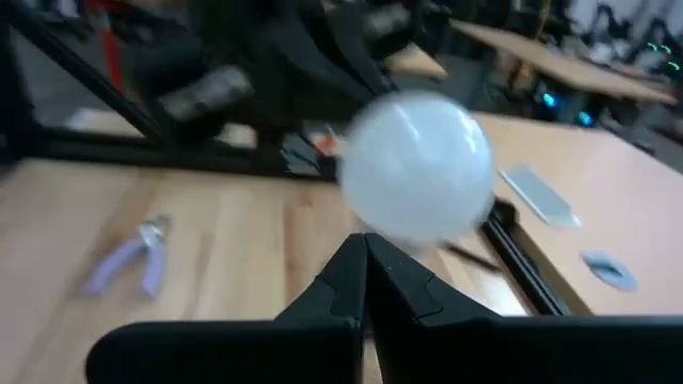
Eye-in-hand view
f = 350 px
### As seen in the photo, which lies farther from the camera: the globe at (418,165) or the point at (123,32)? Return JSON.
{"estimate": "point at (123,32)"}

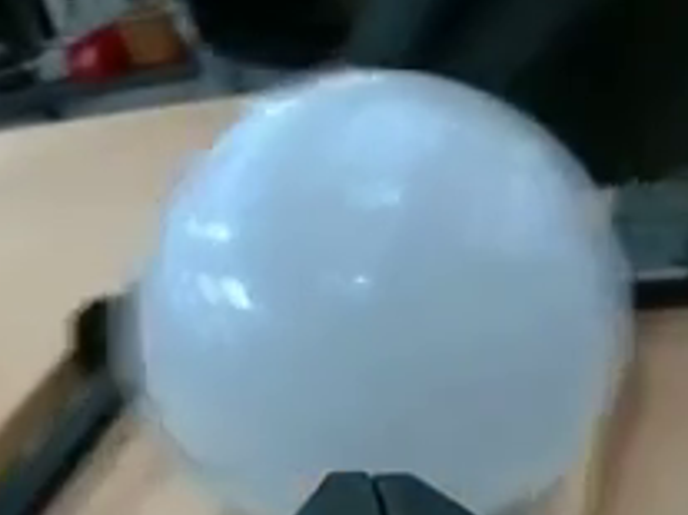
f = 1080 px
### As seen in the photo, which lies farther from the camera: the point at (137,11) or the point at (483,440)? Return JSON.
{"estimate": "point at (137,11)"}

